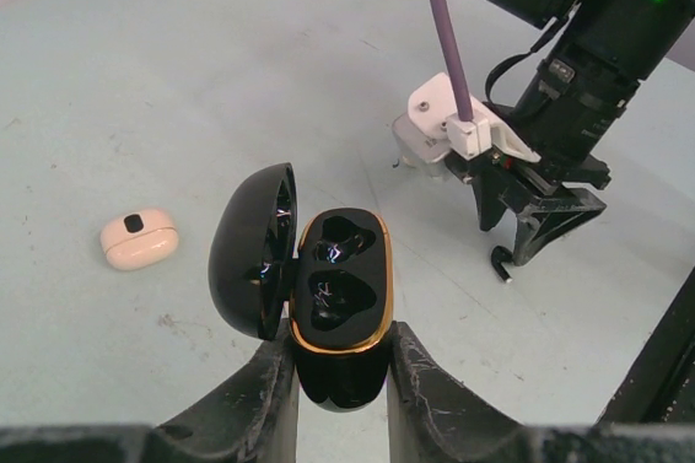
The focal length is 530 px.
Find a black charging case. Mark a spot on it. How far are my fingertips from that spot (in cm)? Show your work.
Where the fingertips would meet: pixel (348, 330), depth ~ 14.9 cm
Black charging case: pixel (329, 275), depth ~ 12.5 cm
Forward = object depth - fingertip depth = 12.5 - 14.9 = -2.4 cm
Right of the fingertips ~ -0.4 cm
Down from the fingertips ~ -1.6 cm
Straight-line distance = sqrt(forward**2 + right**2 + down**2) = sqrt((-2.4)**2 + (-0.4)**2 + (-1.6)**2) = 2.9 cm
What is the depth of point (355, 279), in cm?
12.4
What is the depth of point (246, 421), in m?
0.080
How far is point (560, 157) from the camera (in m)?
0.324
